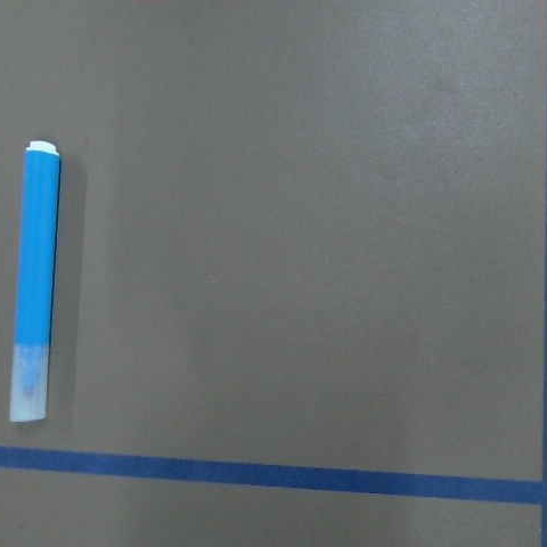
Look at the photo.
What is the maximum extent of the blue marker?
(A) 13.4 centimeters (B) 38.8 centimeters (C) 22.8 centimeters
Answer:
(A) 13.4 centimeters
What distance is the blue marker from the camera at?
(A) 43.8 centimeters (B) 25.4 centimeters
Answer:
(B) 25.4 centimeters
